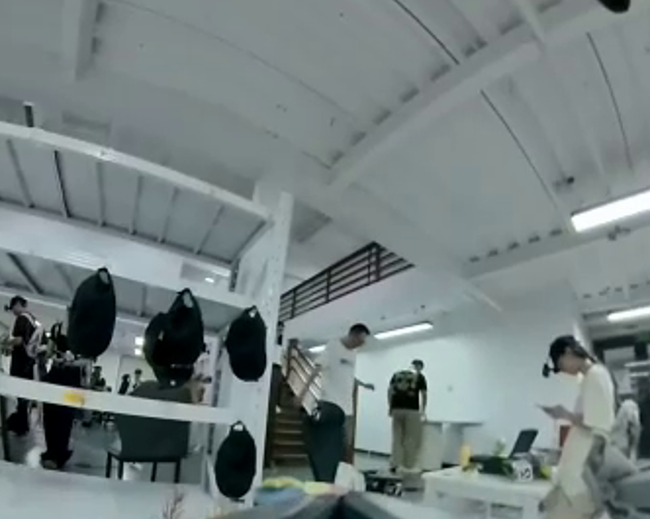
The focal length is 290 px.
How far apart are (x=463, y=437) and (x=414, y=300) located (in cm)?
228.9

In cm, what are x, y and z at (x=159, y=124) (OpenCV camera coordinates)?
(-106.4, -93.9, 184.2)

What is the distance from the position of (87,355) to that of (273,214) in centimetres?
91.5

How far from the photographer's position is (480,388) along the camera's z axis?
11.883ft

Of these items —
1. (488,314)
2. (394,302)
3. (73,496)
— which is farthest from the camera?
(394,302)

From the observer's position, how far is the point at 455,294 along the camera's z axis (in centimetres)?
440.0

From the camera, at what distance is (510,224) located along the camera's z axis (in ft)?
9.209

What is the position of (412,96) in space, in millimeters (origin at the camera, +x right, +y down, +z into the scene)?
(546, -1083, 1888)

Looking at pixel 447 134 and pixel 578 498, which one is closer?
pixel 578 498

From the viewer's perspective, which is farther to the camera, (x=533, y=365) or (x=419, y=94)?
(x=533, y=365)

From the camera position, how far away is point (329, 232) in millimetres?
5125

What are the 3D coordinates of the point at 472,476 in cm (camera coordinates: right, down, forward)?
(77.2, 105.9, 111.7)

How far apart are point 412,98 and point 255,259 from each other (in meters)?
1.420

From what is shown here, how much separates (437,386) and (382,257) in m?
2.262

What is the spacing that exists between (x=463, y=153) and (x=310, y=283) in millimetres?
4528

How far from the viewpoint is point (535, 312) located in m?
3.619

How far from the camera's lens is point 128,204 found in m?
1.284

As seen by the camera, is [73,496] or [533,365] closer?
[73,496]

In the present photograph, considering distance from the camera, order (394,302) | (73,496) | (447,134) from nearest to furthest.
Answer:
1. (73,496)
2. (447,134)
3. (394,302)

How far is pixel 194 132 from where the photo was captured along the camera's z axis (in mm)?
1963

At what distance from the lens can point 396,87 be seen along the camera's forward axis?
1.845 m

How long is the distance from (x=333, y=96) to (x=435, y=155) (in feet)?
2.888

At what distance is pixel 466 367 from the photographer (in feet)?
12.924
